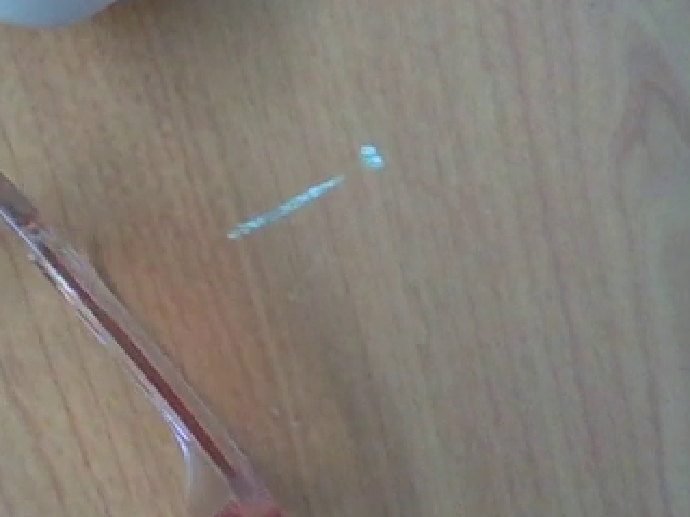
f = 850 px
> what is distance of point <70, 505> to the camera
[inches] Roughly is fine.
6 in
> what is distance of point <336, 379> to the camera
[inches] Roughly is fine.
6 in
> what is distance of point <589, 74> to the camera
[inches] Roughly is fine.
7 in
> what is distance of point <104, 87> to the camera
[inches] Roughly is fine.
6 in
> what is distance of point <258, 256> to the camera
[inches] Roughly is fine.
6 in
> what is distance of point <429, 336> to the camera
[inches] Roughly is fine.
6 in
